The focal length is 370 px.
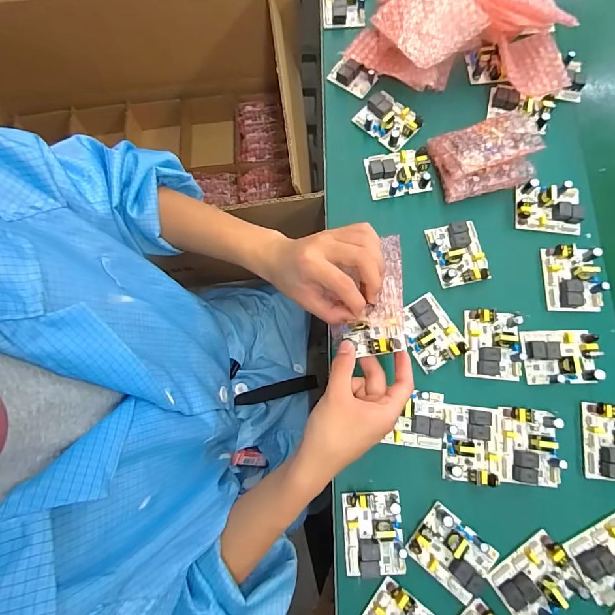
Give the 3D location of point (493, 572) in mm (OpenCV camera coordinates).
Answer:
(195, 278, 390)

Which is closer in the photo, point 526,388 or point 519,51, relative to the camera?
point 526,388

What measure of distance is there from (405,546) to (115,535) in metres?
0.288

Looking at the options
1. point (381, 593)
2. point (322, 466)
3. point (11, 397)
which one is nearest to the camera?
point (11, 397)

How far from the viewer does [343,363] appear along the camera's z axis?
35.4cm

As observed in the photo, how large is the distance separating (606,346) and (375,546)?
360 millimetres

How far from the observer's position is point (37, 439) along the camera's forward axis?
0.221 metres

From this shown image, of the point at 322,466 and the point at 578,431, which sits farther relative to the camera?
the point at 578,431

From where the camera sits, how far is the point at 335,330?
15.57 inches

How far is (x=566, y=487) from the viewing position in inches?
16.11

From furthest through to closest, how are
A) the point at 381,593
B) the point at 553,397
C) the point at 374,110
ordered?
the point at 374,110 → the point at 553,397 → the point at 381,593

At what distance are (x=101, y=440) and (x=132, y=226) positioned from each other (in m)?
0.246

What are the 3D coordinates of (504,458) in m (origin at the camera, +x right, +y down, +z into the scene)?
(0.221, 0.169, 0.416)

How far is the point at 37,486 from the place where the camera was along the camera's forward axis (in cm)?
20.9

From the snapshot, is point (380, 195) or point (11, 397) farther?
point (380, 195)

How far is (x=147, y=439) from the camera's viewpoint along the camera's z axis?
0.286m

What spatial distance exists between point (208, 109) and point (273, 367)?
61.2 cm

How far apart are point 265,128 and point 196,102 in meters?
0.167

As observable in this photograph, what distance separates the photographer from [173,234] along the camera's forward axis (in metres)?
0.426

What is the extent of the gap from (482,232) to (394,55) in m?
0.278

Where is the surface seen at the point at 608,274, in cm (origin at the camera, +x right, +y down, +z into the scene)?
(38.3, -4.2, 47.3)

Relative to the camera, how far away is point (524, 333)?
1.476ft

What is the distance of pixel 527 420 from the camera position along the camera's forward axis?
41.8 cm
